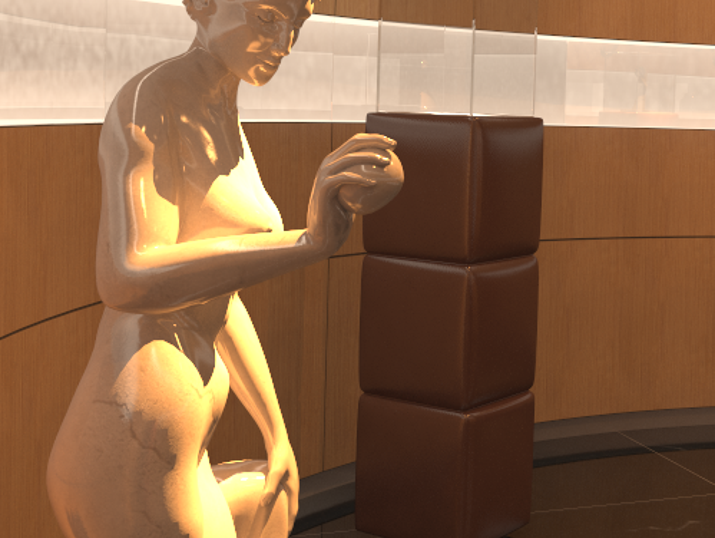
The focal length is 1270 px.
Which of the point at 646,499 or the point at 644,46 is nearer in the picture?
the point at 646,499

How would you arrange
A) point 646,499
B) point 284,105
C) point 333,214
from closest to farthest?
point 333,214 < point 284,105 < point 646,499

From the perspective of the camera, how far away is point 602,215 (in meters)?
5.79

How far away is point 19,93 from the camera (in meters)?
3.26

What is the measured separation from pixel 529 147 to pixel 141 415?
2746 mm

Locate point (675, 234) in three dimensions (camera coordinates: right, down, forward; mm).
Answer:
(1510, -158, 5934)

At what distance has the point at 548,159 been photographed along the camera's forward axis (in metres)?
5.62

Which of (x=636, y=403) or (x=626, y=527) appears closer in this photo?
(x=626, y=527)

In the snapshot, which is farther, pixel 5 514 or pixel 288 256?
pixel 5 514

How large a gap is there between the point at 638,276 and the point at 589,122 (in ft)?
2.54

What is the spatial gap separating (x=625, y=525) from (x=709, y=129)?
2.12 metres

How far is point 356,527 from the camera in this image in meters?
4.56

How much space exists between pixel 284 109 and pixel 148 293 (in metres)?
2.94

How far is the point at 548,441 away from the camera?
5862mm

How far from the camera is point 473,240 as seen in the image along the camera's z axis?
4158 millimetres

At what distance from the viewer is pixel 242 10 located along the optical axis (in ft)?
6.27

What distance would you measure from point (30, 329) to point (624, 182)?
3.22 metres

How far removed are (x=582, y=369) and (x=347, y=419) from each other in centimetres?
132

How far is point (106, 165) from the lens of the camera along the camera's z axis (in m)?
1.83

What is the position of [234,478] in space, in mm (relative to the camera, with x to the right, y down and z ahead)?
(-205, 353, 2234)

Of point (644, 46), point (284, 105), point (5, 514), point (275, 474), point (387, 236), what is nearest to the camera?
point (275, 474)

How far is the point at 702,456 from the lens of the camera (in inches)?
221

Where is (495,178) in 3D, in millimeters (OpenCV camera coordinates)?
(455, -299, 4192)
